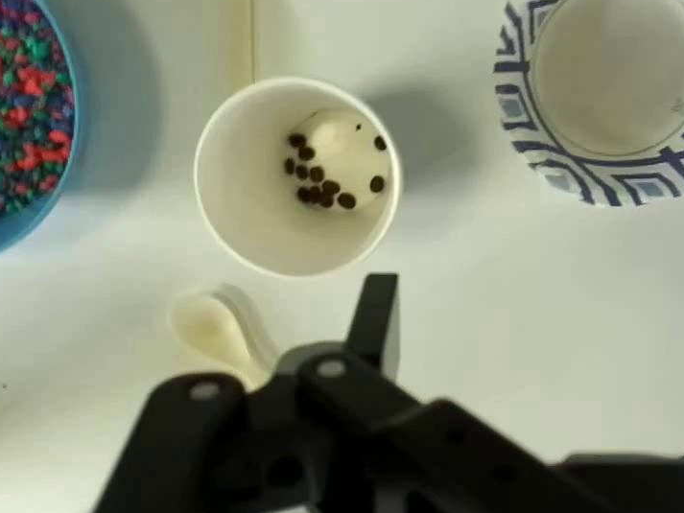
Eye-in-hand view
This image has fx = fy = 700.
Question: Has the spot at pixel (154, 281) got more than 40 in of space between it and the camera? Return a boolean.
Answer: False

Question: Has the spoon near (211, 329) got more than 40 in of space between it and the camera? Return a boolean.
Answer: False

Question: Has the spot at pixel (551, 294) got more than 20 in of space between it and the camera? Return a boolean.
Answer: False

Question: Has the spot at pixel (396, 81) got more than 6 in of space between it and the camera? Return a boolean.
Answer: True

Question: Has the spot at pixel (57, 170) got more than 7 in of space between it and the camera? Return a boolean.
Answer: True

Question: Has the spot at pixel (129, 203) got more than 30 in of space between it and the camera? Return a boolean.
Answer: False

